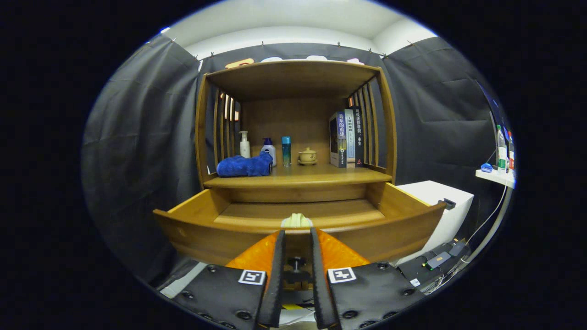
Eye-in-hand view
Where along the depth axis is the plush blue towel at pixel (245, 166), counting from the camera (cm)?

Roughly 44.0 centimetres

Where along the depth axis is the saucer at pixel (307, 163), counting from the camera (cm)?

Roughly 66.2 centimetres

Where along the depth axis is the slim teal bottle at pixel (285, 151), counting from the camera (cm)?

Roughly 65.7 centimetres

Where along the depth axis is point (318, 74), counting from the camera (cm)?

Roughly 42.5 centimetres

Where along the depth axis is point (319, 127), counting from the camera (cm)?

Roughly 71.3 centimetres

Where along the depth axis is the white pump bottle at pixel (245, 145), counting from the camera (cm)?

Roughly 64.0 centimetres

